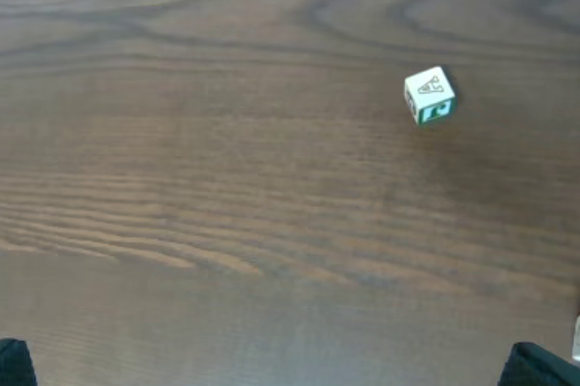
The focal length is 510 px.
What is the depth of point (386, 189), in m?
0.412
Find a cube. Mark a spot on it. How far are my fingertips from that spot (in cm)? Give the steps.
Where the fingertips would meet: at (256, 367), depth ≈ 9.5 cm
Cube: at (430, 94), depth ≈ 39.7 cm
Ahead = object depth − fingertip depth = 39.7 − 9.5 = 30.2 cm
Right of the fingertips ≈ 13.3 cm
Down from the fingertips ≈ -10.7 cm
Distance = √(ahead² + right² + down²) = √(30.2² + 13.3² + (-10.7)²) = 34.7 cm
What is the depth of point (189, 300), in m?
0.424
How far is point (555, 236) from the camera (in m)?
0.367
